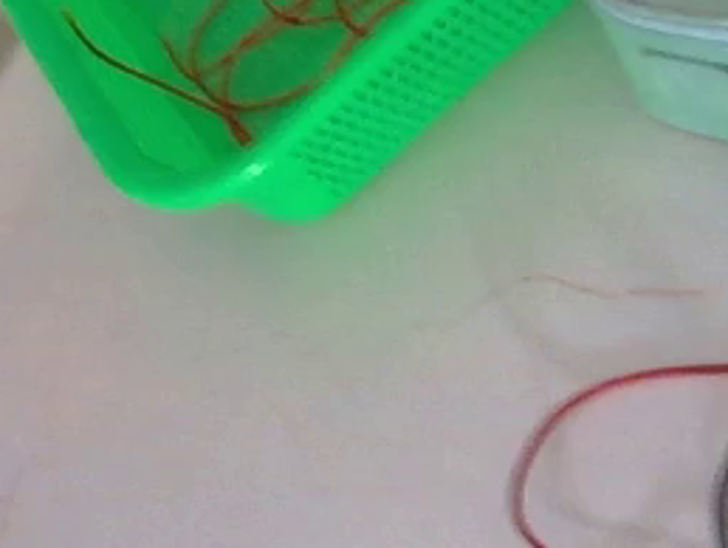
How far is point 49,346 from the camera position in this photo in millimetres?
585

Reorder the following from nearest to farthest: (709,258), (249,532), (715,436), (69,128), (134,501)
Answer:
(715,436) < (709,258) < (249,532) < (134,501) < (69,128)

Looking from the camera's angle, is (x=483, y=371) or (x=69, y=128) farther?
(x=69, y=128)

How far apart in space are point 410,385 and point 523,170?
106 mm

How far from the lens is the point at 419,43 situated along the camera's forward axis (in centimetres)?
45.9

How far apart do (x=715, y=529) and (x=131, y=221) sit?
331 mm

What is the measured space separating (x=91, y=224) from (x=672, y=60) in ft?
1.075

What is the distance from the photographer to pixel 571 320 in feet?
1.512

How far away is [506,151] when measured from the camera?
0.509 metres

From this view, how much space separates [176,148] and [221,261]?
0.202 ft

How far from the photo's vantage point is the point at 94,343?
0.572m

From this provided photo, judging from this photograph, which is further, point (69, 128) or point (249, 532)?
point (69, 128)

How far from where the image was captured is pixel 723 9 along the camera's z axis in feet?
1.262

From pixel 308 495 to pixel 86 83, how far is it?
218 mm

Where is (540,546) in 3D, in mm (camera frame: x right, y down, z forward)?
(62, 99, 425)

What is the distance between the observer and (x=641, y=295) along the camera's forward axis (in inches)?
17.82

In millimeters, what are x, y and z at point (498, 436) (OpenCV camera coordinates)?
(51, 63, 452)

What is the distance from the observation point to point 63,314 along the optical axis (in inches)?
23.26

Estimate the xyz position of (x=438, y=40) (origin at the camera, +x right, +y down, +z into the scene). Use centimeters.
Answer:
(2.9, -9.6, 46.8)

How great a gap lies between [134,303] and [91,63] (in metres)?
0.126

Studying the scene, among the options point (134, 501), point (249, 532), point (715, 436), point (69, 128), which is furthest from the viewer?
point (69, 128)

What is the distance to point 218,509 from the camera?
494 millimetres

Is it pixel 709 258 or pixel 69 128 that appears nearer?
pixel 709 258
